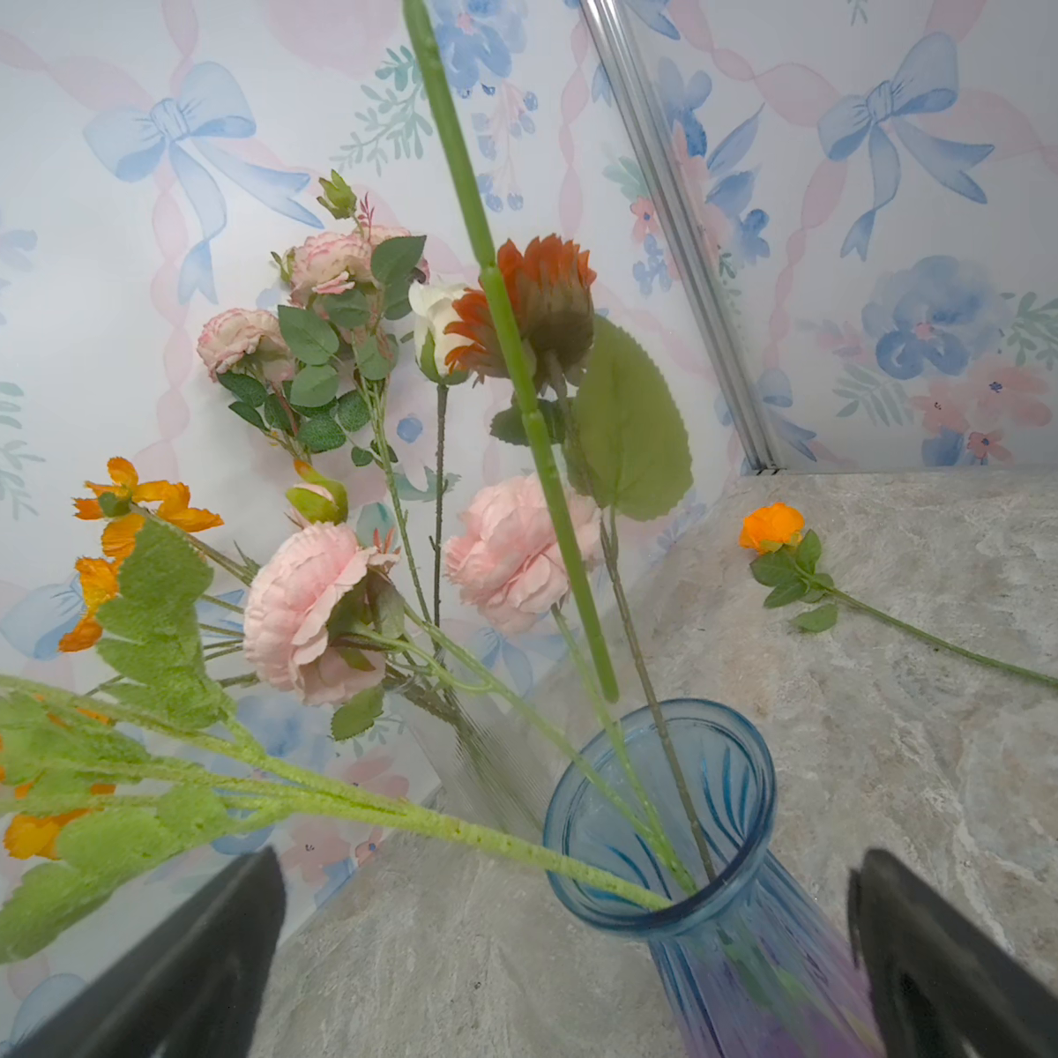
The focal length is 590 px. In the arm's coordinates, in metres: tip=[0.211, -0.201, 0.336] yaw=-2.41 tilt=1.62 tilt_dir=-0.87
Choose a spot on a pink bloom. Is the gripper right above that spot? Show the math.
Pink bloom: at (322, 560)
Spot straight below the gripper: below the image
Gap right in the image ≈ -0.100 m
Gap up in the image ≈ 0.165 m
Image right, in the arm's axes = (cos(yaw), sin(yaw)) = (cos(-2.41), sin(-2.41)) = (-0.744, -0.668)
Image up, in the arm's axes = (-sin(yaw), cos(yaw)) = (0.668, -0.744)
Move = gap right × image right + gap up × image up = -0.100 × (-0.744, -0.668) + 0.165 × (0.668, -0.744) = (0.185, -0.056) m
Target = tip + move = (0.211, -0.201) + (0.185, -0.056) = (0.396, -0.257) m
Distance to move = √(0.185² + (-0.056)²) = 0.193 m
Lined up (within 0.02 m)? 0.193 ≥ 0.02, so no
